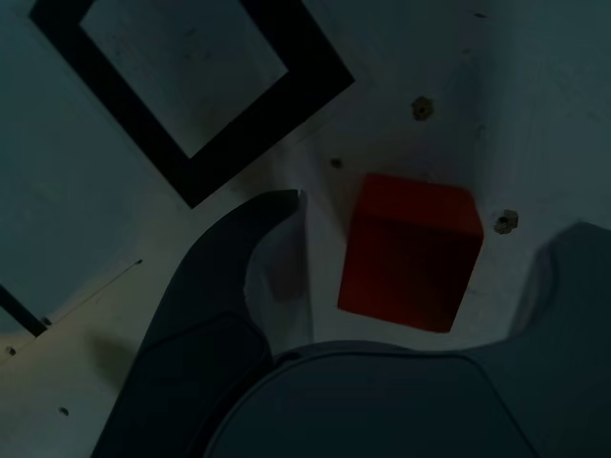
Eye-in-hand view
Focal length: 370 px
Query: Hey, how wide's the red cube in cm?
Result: about 3.7 centimeters
